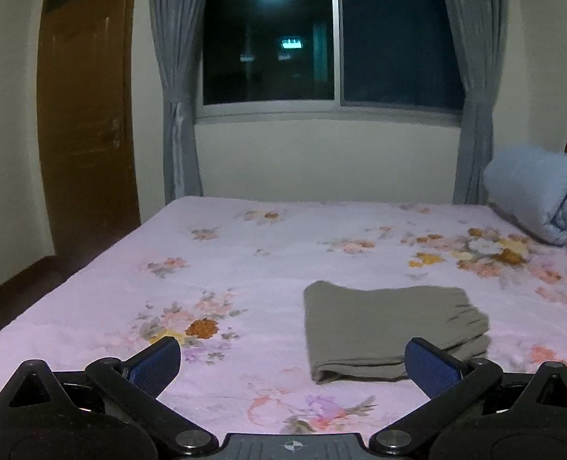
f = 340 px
Which is closest to the camera between the spot at pixel (273, 251) and the spot at pixel (251, 425)?
The spot at pixel (251, 425)
Which is closest to the camera between the spot at pixel (261, 108) and the spot at pixel (229, 347)?
The spot at pixel (229, 347)
Which is closest to the camera between the spot at pixel (292, 62) and the spot at pixel (269, 282)?
The spot at pixel (269, 282)
